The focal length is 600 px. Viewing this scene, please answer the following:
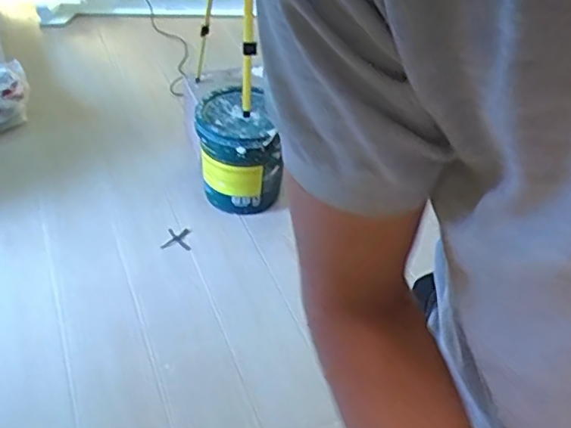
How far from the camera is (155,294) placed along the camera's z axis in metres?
1.644

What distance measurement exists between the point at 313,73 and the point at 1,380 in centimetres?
171.3

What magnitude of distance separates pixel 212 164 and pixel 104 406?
27.80 inches

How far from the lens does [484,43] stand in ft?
0.683

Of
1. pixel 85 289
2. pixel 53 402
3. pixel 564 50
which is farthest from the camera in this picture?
pixel 53 402

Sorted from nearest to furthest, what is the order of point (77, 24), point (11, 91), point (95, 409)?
point (95, 409) < point (11, 91) < point (77, 24)

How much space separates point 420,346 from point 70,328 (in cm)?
131.6

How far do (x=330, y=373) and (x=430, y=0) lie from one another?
0.225m

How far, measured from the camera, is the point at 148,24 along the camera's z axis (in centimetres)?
250.5

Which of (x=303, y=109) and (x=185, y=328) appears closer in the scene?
(x=303, y=109)

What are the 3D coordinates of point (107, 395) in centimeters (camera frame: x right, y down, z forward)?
(-41.7, 42.8, 140.5)

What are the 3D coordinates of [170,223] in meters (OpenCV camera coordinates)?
(-0.334, 0.028, 1.742)

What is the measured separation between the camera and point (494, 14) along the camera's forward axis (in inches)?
7.88

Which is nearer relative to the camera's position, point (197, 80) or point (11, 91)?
point (197, 80)

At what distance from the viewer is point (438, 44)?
0.711ft

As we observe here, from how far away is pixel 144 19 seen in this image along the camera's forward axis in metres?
2.491

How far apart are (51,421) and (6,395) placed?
5.86 inches

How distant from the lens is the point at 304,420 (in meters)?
1.343

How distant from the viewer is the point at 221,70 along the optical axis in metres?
1.919

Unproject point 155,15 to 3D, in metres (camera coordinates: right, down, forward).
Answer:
(-0.537, -0.822, 2.473)

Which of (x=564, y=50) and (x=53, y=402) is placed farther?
(x=53, y=402)

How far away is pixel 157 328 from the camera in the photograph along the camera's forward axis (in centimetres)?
159.5

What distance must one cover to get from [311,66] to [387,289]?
16.3 cm
